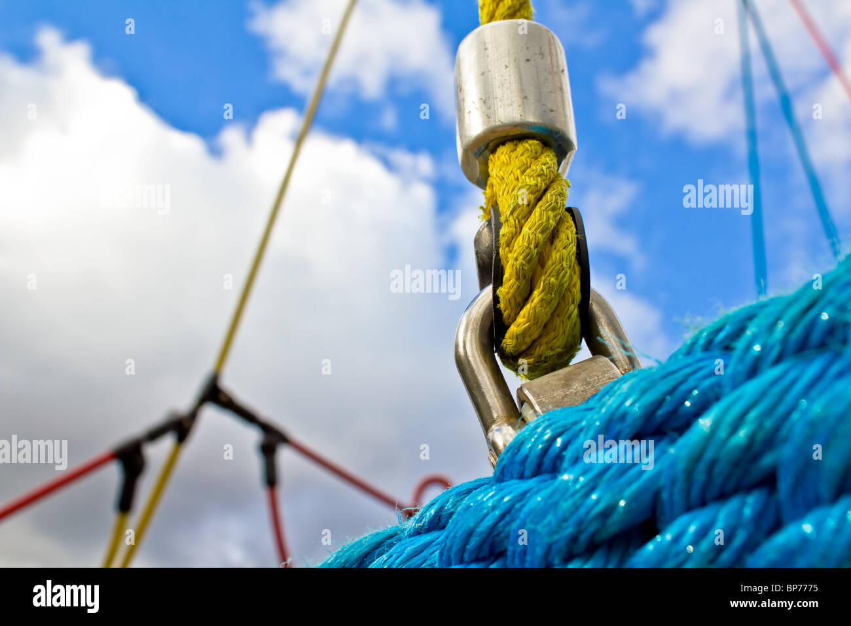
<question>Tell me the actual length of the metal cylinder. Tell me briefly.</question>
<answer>Maybe 4.8 cm.</answer>
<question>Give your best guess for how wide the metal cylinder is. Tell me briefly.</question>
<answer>I'd say 3.3 cm.</answer>
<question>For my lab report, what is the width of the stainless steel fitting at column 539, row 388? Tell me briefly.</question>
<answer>Probably around 4.6 cm.</answer>
